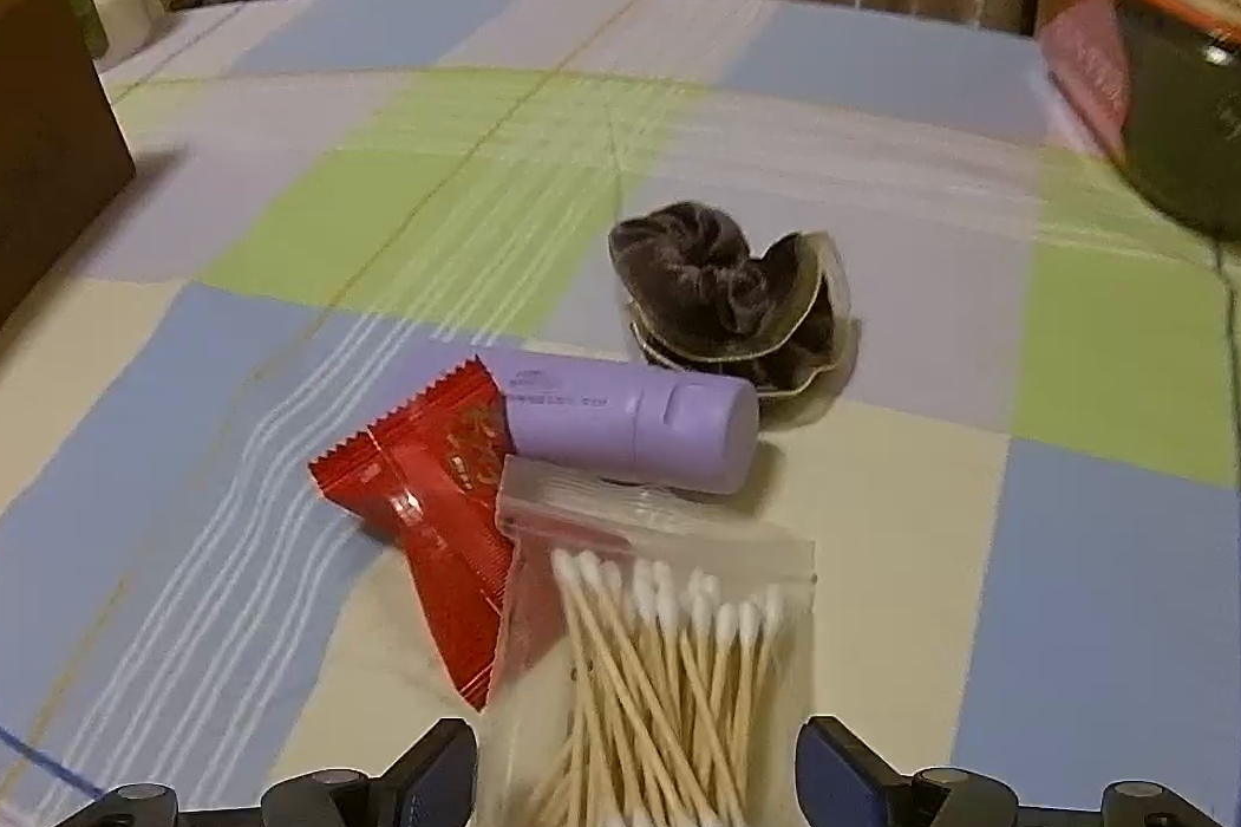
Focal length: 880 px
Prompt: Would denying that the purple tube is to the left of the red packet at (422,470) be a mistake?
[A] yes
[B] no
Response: B

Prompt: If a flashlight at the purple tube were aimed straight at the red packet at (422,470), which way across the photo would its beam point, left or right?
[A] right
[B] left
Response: B

